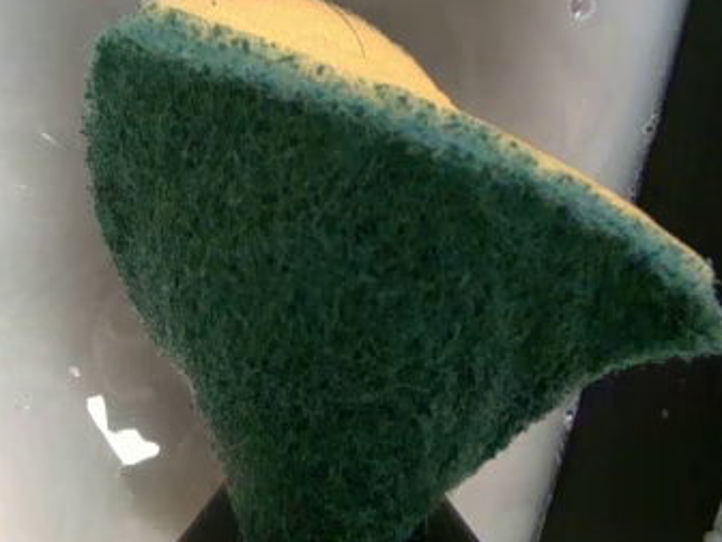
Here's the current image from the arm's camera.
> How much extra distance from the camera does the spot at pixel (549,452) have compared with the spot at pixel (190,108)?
I'd say 8.3 centimetres.
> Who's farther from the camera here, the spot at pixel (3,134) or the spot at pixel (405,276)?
The spot at pixel (3,134) is the more distant one.
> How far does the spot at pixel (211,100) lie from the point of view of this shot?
6.2 centimetres or so.
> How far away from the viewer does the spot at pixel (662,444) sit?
Roughly 12.3 centimetres from the viewpoint.
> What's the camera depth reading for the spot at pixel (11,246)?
12.1 centimetres, roughly.
